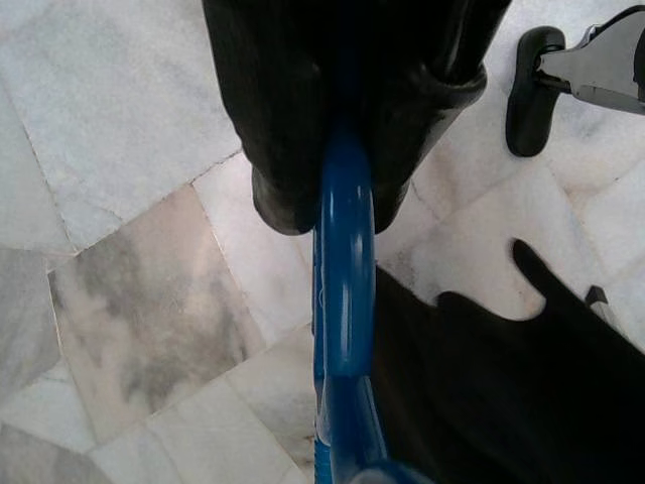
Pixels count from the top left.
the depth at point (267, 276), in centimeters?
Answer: 69.1 centimeters.
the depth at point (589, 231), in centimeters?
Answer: 65.6 centimeters.
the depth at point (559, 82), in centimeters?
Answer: 52.2 centimeters.
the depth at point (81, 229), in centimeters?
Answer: 63.9 centimeters.
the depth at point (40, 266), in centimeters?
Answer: 69.1 centimeters.
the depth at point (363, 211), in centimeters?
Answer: 6.5 centimeters.
